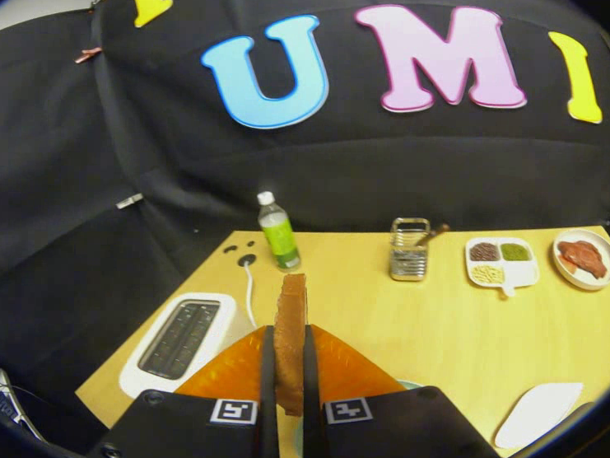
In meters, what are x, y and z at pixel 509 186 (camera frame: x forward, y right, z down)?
(0.498, 0.486, -0.110)

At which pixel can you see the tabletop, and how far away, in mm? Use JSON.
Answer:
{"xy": [457, 335], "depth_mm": 346}

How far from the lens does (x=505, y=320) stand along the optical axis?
32.9 cm

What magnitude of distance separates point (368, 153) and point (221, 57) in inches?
18.62

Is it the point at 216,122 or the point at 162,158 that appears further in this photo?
the point at 162,158

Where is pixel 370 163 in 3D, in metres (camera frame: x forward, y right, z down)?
(0.599, 0.155, -0.173)

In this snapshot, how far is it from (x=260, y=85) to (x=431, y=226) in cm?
58.6

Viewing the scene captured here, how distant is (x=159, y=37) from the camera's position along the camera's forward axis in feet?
1.723

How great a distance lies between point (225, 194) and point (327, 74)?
501mm

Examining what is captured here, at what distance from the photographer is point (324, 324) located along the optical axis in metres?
0.443

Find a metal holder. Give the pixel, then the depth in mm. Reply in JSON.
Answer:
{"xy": [407, 249], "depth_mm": 484}

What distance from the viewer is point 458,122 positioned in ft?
1.537

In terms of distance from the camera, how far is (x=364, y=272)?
0.545 meters

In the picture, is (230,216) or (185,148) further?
(230,216)

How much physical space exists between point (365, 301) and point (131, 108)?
99.1 cm

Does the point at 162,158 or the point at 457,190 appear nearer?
the point at 457,190

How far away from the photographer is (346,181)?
0.649m

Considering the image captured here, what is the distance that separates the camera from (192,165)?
781 mm

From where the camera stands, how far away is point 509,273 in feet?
1.266

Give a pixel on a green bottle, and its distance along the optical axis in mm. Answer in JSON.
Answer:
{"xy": [278, 232], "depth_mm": 555}
